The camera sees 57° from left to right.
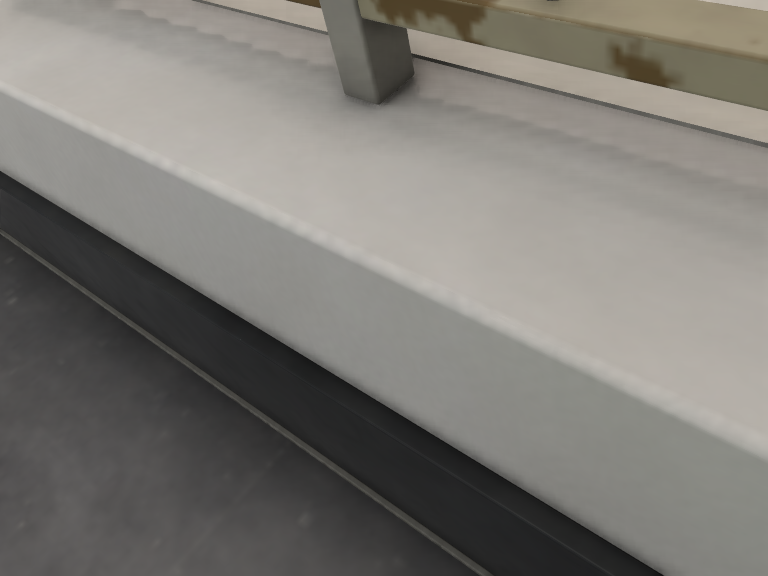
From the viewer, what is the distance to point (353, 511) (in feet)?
1.340

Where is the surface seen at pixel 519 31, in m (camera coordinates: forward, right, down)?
(0.236, 0.045, -0.085)

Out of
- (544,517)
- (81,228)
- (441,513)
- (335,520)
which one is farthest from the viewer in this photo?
(81,228)

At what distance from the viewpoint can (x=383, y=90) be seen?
1.010ft

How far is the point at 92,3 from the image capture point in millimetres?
449

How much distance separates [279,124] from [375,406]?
137mm

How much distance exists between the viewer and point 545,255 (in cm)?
23.4

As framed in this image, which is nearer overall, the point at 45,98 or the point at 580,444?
the point at 580,444

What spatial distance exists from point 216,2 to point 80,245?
18.7 centimetres

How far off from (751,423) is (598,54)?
0.387ft

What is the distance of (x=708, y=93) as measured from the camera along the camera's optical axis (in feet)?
0.679

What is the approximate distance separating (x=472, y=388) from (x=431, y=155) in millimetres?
92

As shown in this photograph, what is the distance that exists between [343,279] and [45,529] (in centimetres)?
29.8

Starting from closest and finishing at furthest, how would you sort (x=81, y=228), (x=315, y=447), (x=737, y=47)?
(x=737, y=47), (x=315, y=447), (x=81, y=228)

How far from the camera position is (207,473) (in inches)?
17.47

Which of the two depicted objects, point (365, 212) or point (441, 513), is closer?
point (365, 212)

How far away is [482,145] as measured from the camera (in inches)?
10.98

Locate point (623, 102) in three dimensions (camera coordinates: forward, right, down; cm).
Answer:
(27.7, 9.3, -7.2)

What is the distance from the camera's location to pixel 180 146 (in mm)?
320

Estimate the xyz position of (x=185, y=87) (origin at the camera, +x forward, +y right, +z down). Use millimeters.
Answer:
(355, -99, -100)

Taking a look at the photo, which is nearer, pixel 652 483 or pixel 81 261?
pixel 652 483

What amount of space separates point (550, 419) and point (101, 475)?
332mm

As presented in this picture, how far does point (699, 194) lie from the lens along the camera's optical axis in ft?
0.785
